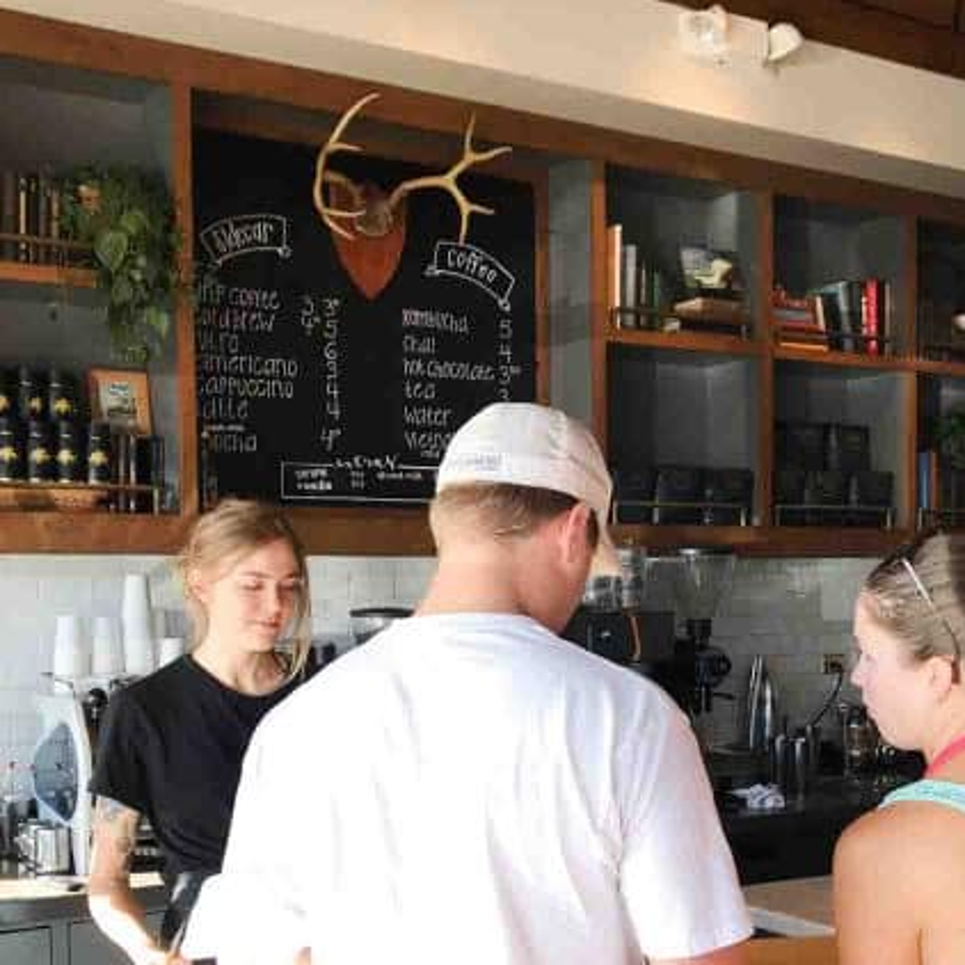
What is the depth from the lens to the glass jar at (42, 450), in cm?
379.5
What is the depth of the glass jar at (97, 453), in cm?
384.0
